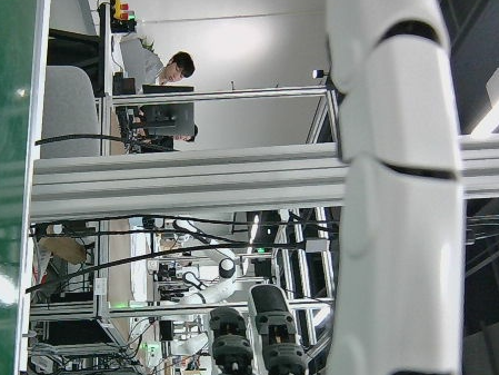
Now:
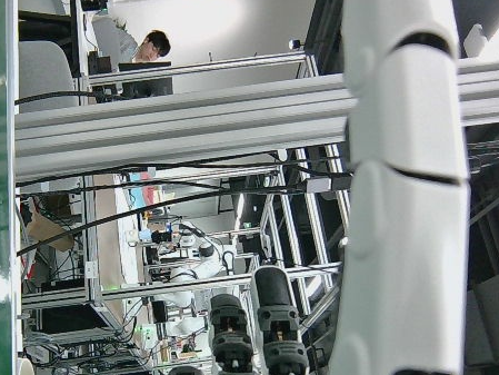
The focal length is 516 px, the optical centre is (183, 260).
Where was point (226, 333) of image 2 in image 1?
moved
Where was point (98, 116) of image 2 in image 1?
[112, 167]
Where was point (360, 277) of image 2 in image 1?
on the gripper
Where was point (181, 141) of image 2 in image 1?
[188, 197]
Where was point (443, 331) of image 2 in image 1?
on the gripper
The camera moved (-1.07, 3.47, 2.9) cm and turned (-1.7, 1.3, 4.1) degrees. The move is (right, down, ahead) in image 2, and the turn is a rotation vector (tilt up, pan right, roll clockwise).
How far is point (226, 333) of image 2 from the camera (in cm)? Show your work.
In image 1: it moved, so can't triangulate
Estimated depth ≈ 23.0 cm
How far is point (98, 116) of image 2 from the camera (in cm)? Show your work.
In image 1: (112, 167)
Lens distortion: small
Corrected for the turn = (112, 167) rotated by (1.7, -1.3, -4.1) degrees = (93, 157)
Disparity in y = 157 − 116 = 41 px
Pixels from centre = 157 − 260 = -103 px
Depth = (focal length × move down − pixels from centre × move ahead) ÷ disparity = (516 × 3.47 − (-103) × 2.9) ÷ 41 = (1790.52 − (-298.7)) ÷ 41 = 2089.22 ÷ 41 = 51.0 cm
